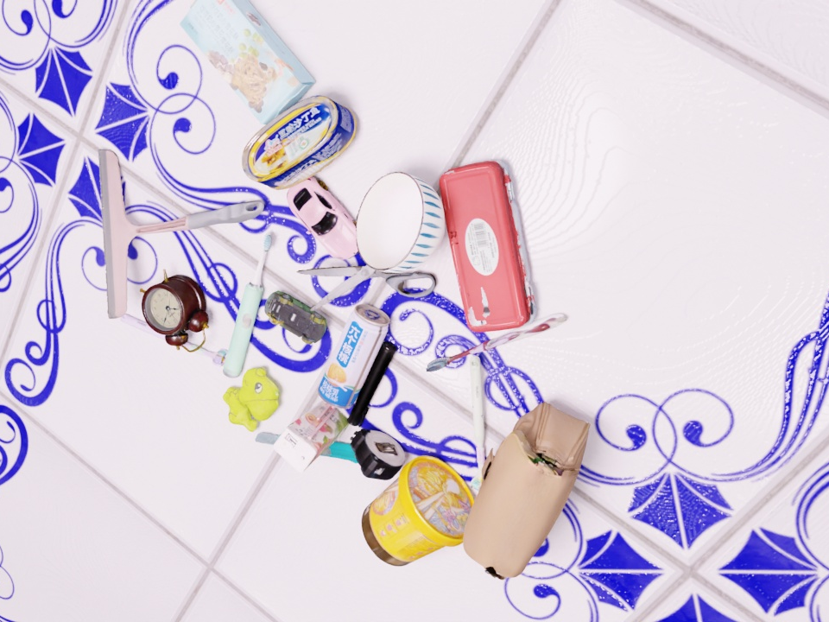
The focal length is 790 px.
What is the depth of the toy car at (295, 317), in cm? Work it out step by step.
Endpoints: (266, 300), (324, 333)
True size ≈ 9.0 cm
Size in pixels = sqrt((324 - 266)^2 + (333 - 300)^2) = 67 px
Depth = focal length * true size / size in pixels = 790 * 9.0 / 67 = 106.1 cm
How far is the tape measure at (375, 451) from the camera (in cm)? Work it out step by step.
Endpoints: (354, 454), (406, 454)
True size ≈ 6.9 cm
Size in pixels = 406 - 354 = 52 px
Depth = focal length * true size / size in pixels = 790 * 6.9 / 52 = 104.8 cm
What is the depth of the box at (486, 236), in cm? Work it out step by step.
Endpoints: (474, 162), (505, 330)
True size ≈ 20.1 cm
Size in pixels = sqrt((505 - 474)^2 + (330 - 162)^2) = 171 px
Depth = focal length * true size / size in pixels = 790 * 20.1 / 171 = 92.9 cm
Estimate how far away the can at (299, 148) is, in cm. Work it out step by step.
Endpoints: (250, 178), (346, 107)
True size ≈ 14.8 cm
Size in pixels = sqrt((346 - 250)^2 + (178 - 107)^2) = 119 px
Depth = focal length * true size / size in pixels = 790 * 14.8 / 119 = 98.3 cm
